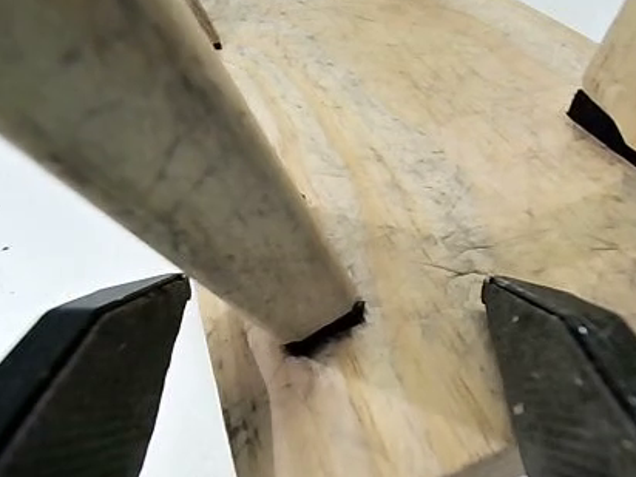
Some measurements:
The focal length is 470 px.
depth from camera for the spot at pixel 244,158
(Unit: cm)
6.5

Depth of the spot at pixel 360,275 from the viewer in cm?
10.9

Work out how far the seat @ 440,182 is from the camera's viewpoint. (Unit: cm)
12.5

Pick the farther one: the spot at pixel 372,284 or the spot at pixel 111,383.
spot at pixel 372,284

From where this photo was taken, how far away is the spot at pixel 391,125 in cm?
14.6

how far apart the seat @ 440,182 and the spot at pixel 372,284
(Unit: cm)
3.7

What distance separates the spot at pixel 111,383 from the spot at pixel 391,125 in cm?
10.9

